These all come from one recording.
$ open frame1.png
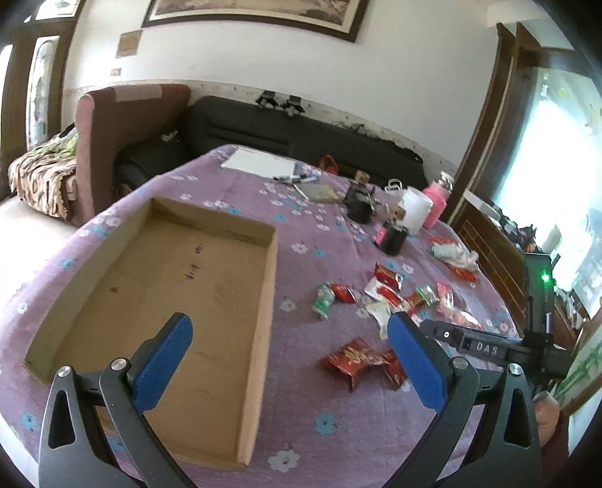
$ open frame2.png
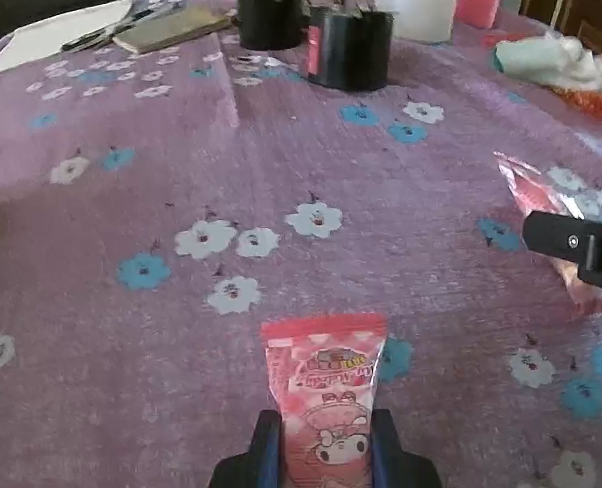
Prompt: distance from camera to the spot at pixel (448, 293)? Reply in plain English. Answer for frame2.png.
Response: It's about 0.164 m away.

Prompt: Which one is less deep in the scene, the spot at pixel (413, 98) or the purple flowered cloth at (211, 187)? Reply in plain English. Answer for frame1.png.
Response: the purple flowered cloth at (211, 187)

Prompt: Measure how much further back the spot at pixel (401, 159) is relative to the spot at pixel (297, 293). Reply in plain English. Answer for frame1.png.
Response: Looks like 1.195 m.

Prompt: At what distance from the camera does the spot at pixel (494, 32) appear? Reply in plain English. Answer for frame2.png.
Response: Looks like 0.443 m.

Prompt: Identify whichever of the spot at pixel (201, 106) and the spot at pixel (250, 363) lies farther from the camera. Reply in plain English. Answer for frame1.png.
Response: The spot at pixel (201, 106), I'd say.

